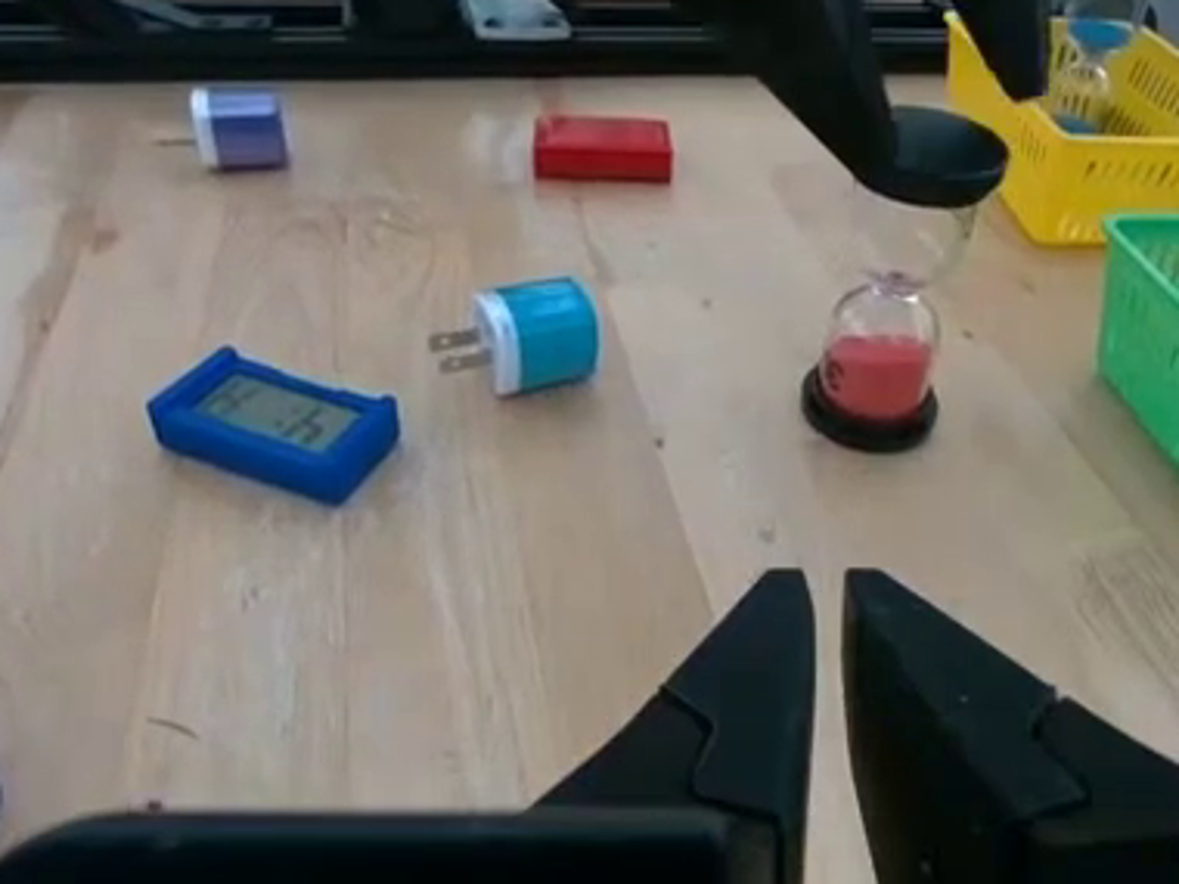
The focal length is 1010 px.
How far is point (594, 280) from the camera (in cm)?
39.1
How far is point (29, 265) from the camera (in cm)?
36.1
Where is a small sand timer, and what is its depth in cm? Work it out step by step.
Location: (867, 395)
Edges: (854, 449), (945, 113)
Size in pixels = sqrt((945 - 854)^2 + (449 - 113)^2) = 348 px
Physical size ≈ 10.6 cm
Depth = focal length * physical size / size in pixels = 1010 * 10.6 / 348 = 30.8 cm
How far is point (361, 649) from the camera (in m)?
0.251
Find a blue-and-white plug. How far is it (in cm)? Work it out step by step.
Location: (528, 336)
Edges: (447, 353), (595, 321)
Size in pixels = sqrt((595 - 447)^2 + (353 - 321)^2) = 151 px
Physical size ≈ 4.9 cm
Depth = focal length * physical size / size in pixels = 1010 * 4.9 / 151 = 32.8 cm
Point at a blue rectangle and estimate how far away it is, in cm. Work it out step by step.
Location: (324, 476)
Edges: (163, 391), (383, 457)
Size in pixels = sqrt((383 - 163)^2 + (457 - 391)^2) = 230 px
Physical size ≈ 6.6 cm
Depth = focal length * physical size / size in pixels = 1010 * 6.6 / 230 = 29.0 cm
